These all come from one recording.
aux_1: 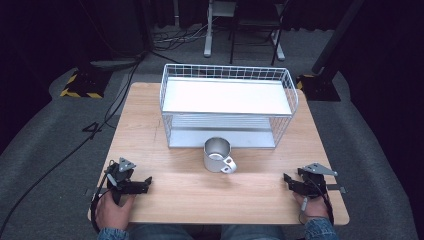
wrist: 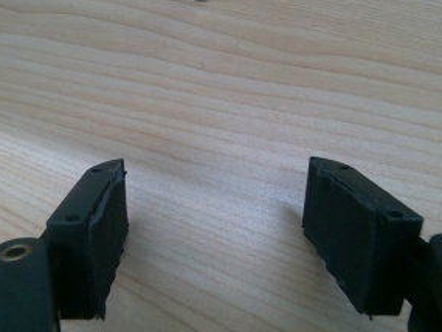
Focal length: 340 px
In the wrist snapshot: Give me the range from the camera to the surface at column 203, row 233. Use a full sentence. In camera coordinates, the surface at column 203, row 233 has a depth of 0.110 meters.
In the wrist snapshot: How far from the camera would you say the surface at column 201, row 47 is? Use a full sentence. Relative to the camera, the surface at column 201, row 47 sits at a depth of 0.152 meters.
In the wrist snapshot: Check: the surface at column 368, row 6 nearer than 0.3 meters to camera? yes
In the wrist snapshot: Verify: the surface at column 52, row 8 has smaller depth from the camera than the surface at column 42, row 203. no
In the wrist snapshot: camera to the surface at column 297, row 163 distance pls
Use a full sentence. The depth of the surface at column 297, row 163 is 0.127 meters.
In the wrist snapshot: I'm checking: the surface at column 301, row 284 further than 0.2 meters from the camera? no
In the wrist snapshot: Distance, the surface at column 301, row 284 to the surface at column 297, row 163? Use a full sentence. The surface at column 301, row 284 and the surface at column 297, row 163 sit about 0.043 meters from each other.
